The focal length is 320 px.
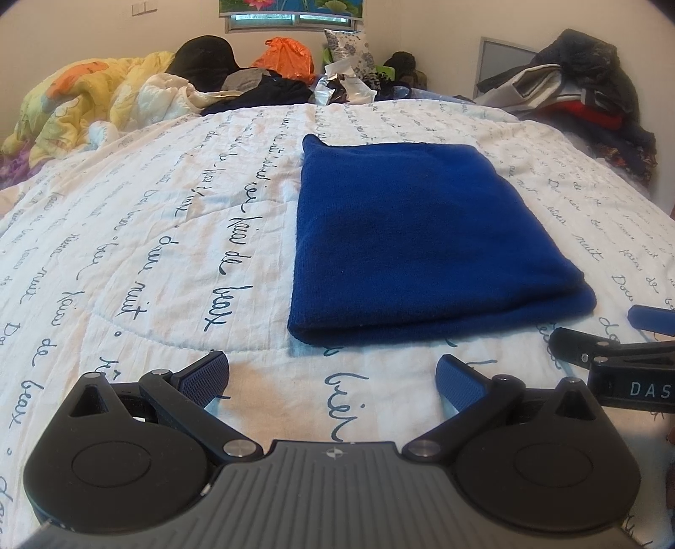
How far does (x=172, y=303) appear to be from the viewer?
18.7cm

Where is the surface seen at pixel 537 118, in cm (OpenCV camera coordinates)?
(116.5, -93.7, 131.6)

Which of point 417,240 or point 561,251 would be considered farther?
point 561,251

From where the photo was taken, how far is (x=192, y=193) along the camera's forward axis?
1.005 ft

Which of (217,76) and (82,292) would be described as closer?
(82,292)

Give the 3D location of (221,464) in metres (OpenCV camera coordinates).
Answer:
(-0.024, 0.038, 0.056)

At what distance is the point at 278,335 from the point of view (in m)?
0.170

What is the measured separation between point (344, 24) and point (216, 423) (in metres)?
3.040

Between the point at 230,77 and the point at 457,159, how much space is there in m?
0.999

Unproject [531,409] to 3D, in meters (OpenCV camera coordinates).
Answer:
(0.061, 0.039, 0.077)

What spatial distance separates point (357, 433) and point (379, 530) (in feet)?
0.304

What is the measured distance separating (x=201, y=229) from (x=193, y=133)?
0.410 meters

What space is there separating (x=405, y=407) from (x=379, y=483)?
0.092 metres

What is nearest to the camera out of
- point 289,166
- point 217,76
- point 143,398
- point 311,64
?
point 143,398

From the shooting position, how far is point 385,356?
0.527ft

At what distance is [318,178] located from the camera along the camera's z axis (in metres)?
0.248

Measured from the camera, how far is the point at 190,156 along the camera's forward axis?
1.340 ft

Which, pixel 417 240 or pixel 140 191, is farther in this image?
pixel 140 191

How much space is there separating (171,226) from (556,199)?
0.457 metres

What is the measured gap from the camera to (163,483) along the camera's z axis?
45 mm

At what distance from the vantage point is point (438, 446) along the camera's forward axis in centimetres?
6.1

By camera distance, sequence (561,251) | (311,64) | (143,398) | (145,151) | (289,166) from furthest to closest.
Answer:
1. (311,64)
2. (145,151)
3. (289,166)
4. (561,251)
5. (143,398)

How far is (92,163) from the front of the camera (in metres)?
0.419
